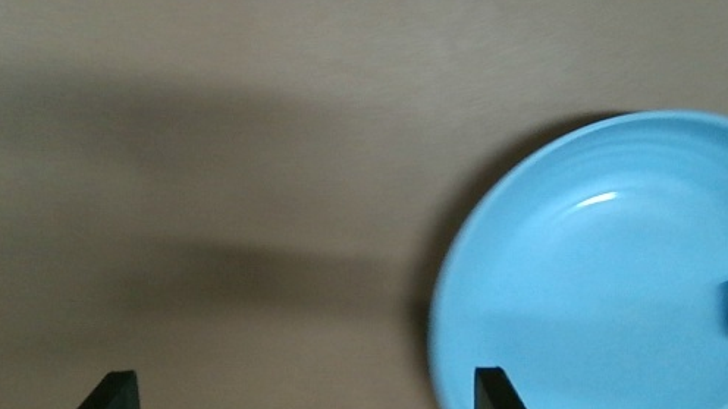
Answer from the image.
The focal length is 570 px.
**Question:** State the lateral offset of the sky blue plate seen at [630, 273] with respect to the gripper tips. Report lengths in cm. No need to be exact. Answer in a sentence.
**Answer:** The lateral move that lines the hand up with the sky blue plate seen at [630, 273] is 15 centimetres to the right.

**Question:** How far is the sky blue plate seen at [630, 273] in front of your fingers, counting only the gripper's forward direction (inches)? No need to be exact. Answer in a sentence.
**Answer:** The approach depth from the fingertips to the sky blue plate seen at [630, 273] is about 4 inches.

